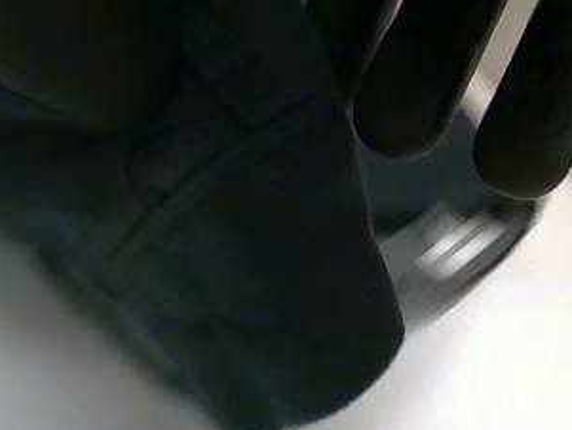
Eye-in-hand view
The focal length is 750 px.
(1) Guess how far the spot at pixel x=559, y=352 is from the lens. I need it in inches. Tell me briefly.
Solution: The spot at pixel x=559, y=352 lies at roughly 15.0 in from the camera.
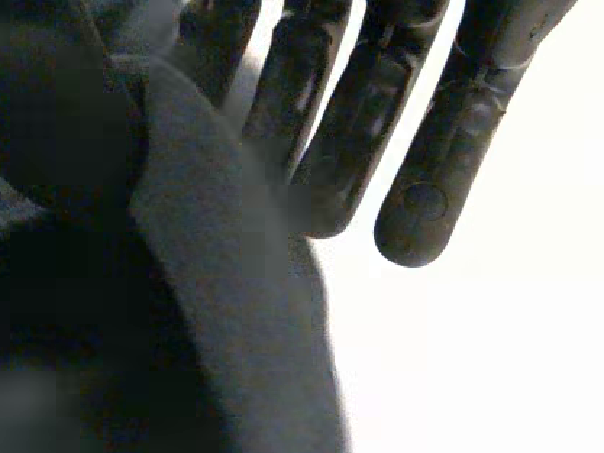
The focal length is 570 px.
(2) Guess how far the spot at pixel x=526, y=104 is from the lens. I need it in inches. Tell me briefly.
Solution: The spot at pixel x=526, y=104 lies at roughly 20.1 in from the camera.
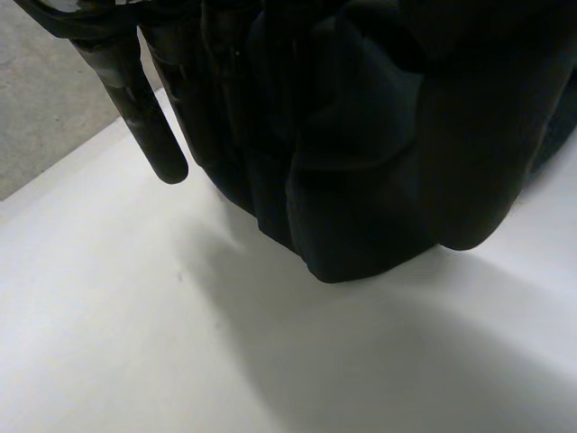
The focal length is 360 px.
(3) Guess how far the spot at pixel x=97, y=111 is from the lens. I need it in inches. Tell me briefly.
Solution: The spot at pixel x=97, y=111 lies at roughly 23.4 in from the camera.
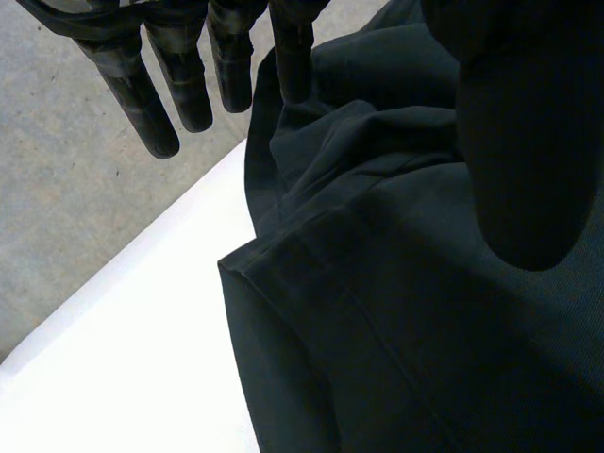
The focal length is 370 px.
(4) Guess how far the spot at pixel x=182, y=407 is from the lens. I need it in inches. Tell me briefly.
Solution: The spot at pixel x=182, y=407 lies at roughly 9.0 in from the camera.
